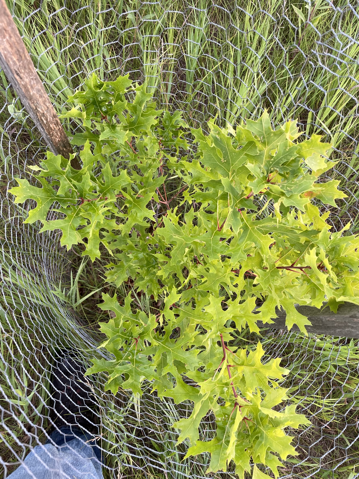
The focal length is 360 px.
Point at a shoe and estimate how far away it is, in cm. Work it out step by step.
Pixel: (73, 397)
Endpoints: (61, 357), (84, 432)
Apparent size = √((84 − 61)² + (432 − 357)²) = 78 px
Actual size ≈ 18.5 cm
Distance = focal length × actual size / apparent size = 360 × 18.5 / 78 = 85.4 cm
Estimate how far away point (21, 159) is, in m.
0.88
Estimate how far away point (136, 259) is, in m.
0.67
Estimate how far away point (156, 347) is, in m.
0.57
